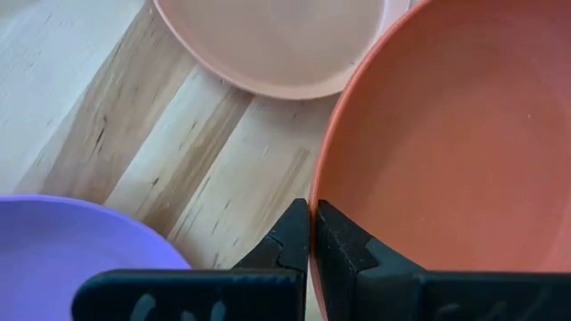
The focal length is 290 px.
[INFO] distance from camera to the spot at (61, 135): 17 cm
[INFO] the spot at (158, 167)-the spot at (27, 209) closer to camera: the spot at (27, 209)
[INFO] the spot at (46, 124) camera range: 17 cm
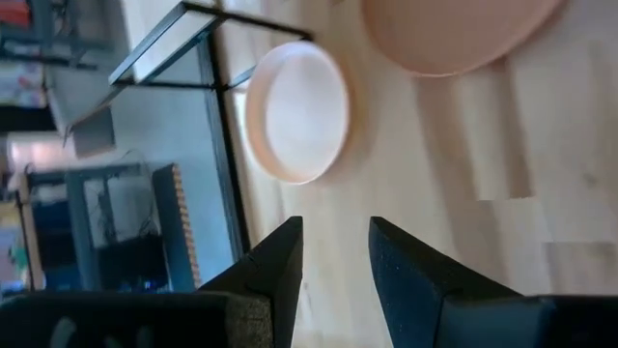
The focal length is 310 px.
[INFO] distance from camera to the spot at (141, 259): 269 cm
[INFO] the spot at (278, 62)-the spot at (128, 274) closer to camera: the spot at (278, 62)
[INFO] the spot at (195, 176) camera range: 231 cm
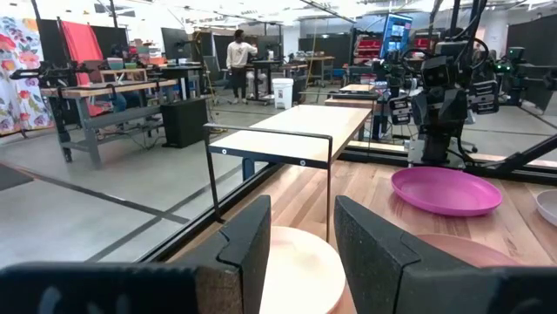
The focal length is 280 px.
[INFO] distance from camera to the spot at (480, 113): 51 cm
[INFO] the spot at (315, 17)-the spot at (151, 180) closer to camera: the spot at (151, 180)
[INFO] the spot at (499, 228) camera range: 47 cm
